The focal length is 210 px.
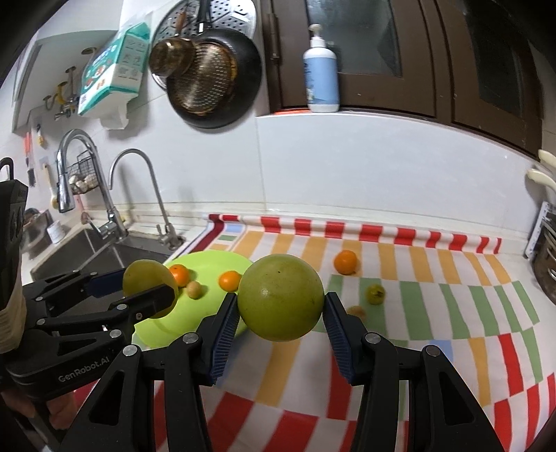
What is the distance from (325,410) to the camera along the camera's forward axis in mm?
163

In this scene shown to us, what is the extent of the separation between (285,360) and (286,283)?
0.17 m

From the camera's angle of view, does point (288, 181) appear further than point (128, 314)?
Yes

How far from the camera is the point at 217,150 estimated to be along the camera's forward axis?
425 mm

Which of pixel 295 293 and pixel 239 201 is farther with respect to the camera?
pixel 239 201

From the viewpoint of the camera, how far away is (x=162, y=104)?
387 millimetres

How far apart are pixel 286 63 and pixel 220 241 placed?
42.1 cm

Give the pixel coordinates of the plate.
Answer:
[205, 262]

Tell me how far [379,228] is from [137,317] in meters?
0.40

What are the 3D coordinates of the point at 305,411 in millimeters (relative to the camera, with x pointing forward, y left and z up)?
(165, -25, -176)

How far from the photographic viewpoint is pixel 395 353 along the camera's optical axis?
0.207 ft

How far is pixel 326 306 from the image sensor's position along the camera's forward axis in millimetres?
108

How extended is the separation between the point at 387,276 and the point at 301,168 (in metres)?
0.26

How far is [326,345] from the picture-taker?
235 millimetres

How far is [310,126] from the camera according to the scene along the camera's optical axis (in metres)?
0.35

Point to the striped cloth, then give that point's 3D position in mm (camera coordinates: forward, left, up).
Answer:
(435, 305), at (254, -235, -101)

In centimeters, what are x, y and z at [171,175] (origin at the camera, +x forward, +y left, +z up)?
(49.3, 28.7, 16.8)

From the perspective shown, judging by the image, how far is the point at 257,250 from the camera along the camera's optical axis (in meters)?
0.42

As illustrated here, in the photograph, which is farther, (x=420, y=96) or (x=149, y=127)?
(x=149, y=127)

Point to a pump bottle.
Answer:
[320,73]
